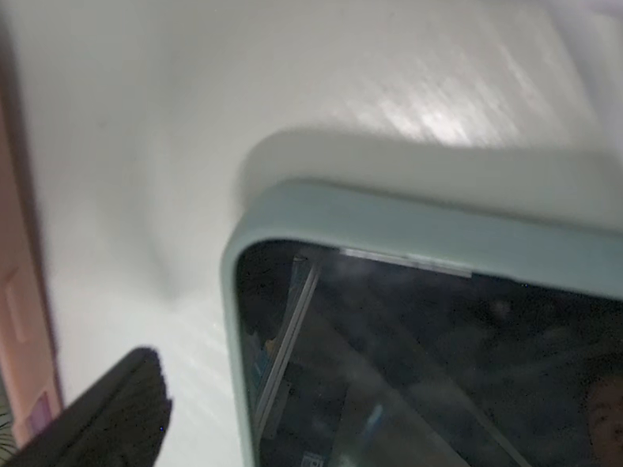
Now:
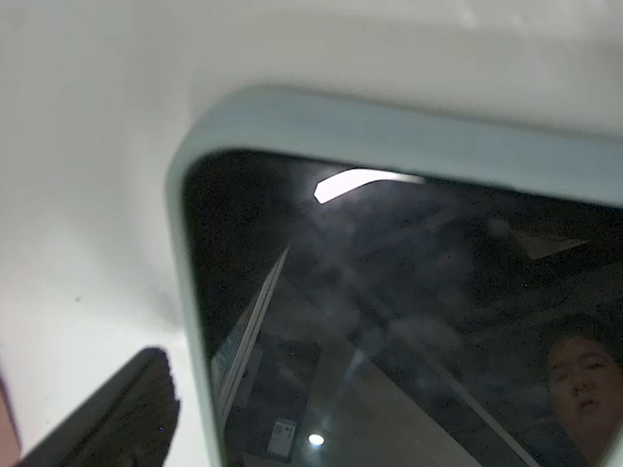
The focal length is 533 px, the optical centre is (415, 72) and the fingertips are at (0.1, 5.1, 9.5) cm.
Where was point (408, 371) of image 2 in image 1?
[427, 428]
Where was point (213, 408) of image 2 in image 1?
[254, 454]
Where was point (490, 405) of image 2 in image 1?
[522, 452]
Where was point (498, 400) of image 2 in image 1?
[524, 450]
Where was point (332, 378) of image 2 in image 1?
[355, 429]
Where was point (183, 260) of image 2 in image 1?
[232, 326]
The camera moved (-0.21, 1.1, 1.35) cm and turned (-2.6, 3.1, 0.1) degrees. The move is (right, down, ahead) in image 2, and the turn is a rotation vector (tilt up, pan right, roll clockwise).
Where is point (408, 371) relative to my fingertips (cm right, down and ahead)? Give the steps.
Same point in image 1: (427, 428)
Lens distortion: small, but non-square pixels can throw off triangulation
Depth ≈ 8.3 cm
Right of the camera ≈ -0.1 cm
Down from the camera ≈ 4.4 cm
Offset = (right, down, depth) - fingertips = (-0.1, 4.4, 8.3) - (0.1, 5.1, 9.5) = (-0.2, -0.7, -1.2) cm
Between the fingers? maybe
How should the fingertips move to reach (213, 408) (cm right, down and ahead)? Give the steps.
Same point in image 1: (254, 454)
Lens distortion: small, but non-square pixels can throw off triangulation
Depth ≈ 9.1 cm
Right of the camera ≈ -3.4 cm
Down from the camera ≈ 5.4 cm
Offset = (right, down, depth) - fingertips = (-3.4, 5.4, 9.1) - (0.1, 5.1, 9.5) = (-3.5, 0.3, -0.4) cm
Between the fingers? maybe
